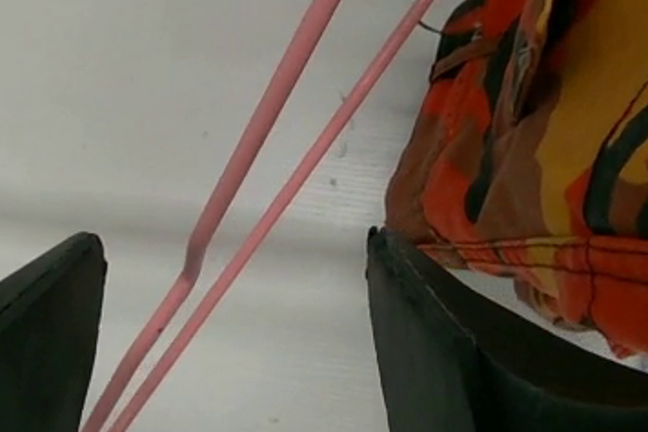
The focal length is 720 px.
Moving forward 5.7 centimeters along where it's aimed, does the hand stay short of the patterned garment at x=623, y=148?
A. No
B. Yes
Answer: A
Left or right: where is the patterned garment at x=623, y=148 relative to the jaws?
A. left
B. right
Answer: B
